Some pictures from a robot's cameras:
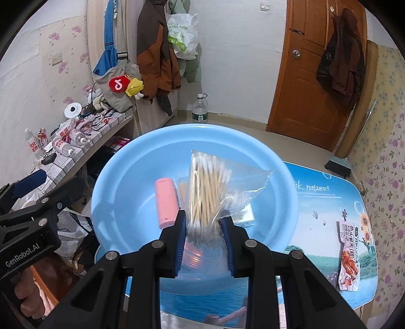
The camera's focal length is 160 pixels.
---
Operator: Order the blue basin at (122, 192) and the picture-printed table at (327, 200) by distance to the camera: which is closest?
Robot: blue basin
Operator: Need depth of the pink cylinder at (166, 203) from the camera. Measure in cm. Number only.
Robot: 22.7
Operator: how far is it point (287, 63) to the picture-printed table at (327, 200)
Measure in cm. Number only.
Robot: 134.0
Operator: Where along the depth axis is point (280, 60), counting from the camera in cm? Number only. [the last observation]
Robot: 98.2
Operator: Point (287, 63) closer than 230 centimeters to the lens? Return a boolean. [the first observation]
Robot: true
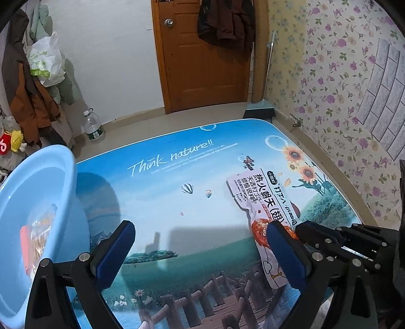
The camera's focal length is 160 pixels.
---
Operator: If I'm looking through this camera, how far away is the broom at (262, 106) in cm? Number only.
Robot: 133.5
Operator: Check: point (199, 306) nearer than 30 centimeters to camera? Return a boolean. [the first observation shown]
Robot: true
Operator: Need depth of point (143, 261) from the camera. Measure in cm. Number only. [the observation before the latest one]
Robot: 6.1
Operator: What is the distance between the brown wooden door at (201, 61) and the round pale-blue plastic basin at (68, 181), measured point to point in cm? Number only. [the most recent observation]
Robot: 152.0
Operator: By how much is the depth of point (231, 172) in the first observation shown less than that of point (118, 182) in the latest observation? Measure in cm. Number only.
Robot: 11.3
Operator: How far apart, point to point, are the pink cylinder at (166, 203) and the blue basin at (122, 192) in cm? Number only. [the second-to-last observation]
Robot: 6.9
